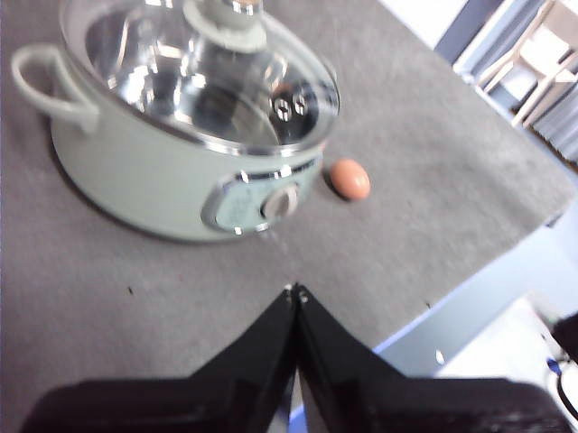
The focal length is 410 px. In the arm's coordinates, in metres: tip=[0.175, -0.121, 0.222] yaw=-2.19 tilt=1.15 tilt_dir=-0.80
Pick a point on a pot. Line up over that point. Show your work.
Pot: at (153, 189)
Going straight down, the gripper lands: below the image
Error right in the image ≈ -0.063 m
Error up in the image ≈ 0.155 m
Image right, in the arm's axes = (cos(yaw), sin(yaw)) = (cos(-2.19), sin(-2.19)) = (-0.580, -0.814)
Image up, in the arm's axes = (-sin(yaw), cos(yaw)) = (0.814, -0.580)
Move = error right * image right + error up * image up = -0.063 * (-0.580, -0.814) + 0.155 * (0.814, -0.580) = (0.163, -0.039) m
Goal = tip + move = (0.175, -0.121) + (0.163, -0.039) = (0.338, -0.160) m
Distance to move = sqrt(0.163^2 + (-0.039)^2) = 0.168 m
Lined up before the move (within 0.02 m)? 0.168 >= 0.02, so no
